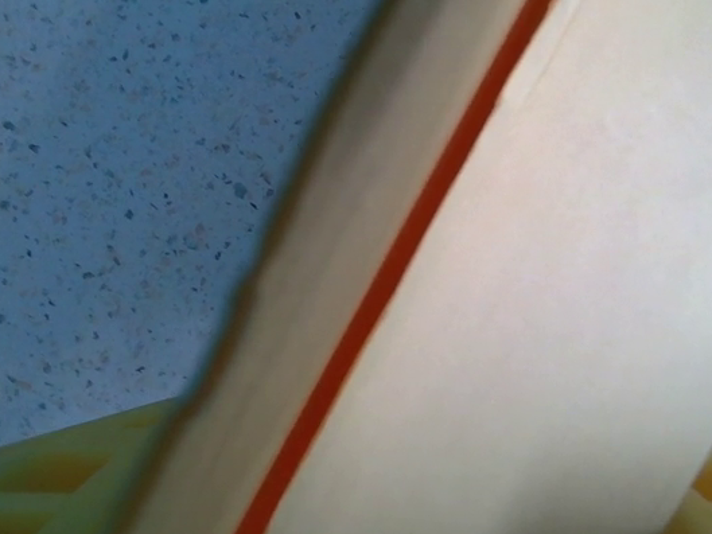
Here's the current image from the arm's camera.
1. how far from the orange strip are the gripper tips right now
Measure in inches.
1.7
